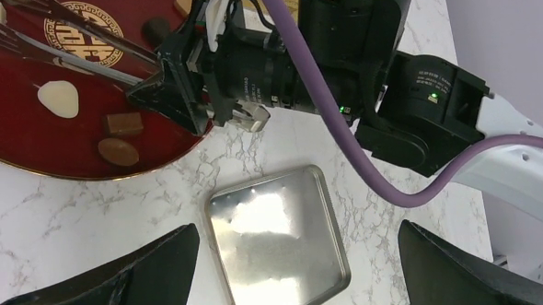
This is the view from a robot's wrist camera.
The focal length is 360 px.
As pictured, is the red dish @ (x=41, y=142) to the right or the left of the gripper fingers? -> left
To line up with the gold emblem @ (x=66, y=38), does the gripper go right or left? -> left
